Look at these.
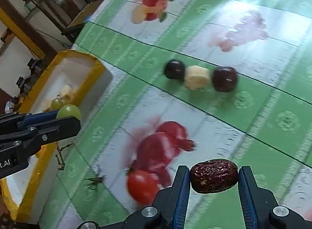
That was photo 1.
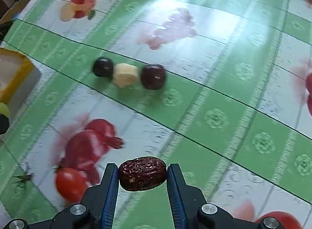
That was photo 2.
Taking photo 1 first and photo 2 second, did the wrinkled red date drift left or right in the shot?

left

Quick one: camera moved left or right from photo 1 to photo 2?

right

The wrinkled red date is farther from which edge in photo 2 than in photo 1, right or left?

right

